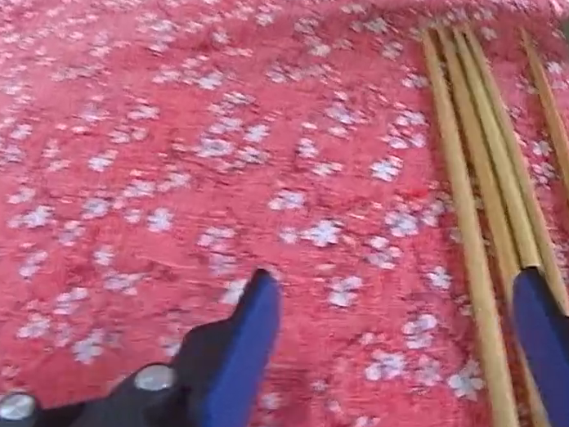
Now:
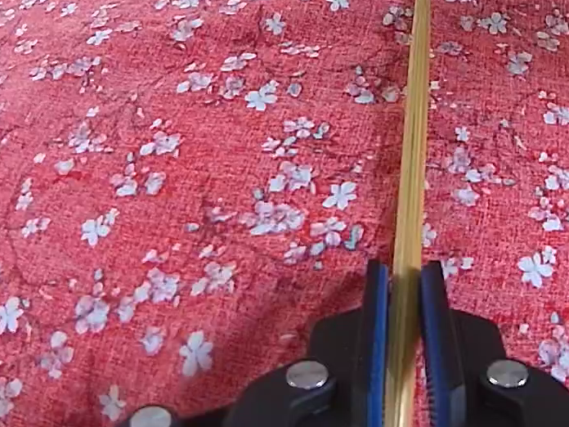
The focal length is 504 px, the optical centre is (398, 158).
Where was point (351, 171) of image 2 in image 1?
[265, 119]
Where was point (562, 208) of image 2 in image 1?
[407, 135]
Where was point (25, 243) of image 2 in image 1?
[51, 175]
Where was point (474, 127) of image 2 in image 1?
[350, 91]
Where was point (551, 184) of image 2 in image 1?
[401, 121]
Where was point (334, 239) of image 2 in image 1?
[249, 160]
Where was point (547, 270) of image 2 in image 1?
[393, 170]
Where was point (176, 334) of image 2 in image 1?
[148, 213]
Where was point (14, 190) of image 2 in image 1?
[43, 146]
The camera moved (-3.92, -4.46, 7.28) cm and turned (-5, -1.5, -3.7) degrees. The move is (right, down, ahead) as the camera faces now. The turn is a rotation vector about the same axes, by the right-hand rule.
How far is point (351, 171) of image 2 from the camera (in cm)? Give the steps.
Match in image 1: (265, 119)
Lens distortion: small
Without the rotation = (265, 119) rotated by (5, 1.5, 3.7) degrees = (282, 67)
Disparity in y = 67 - 171 = -104 px
Pixels from centre = 67 - 158 = -91 px
Depth = (focal length * move down - pixels from centre * move ahead) / disparity = (504 * (-4.46) - (-91) * 7.28) / (-104) = (-2247.84 - (-662.48)) / (-104) = -1585.36 / (-104) = 15.2 cm
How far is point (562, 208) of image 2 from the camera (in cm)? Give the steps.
Match in image 1: (407, 135)
Lens distortion: too large to triangulate
Depth: about 14.9 cm
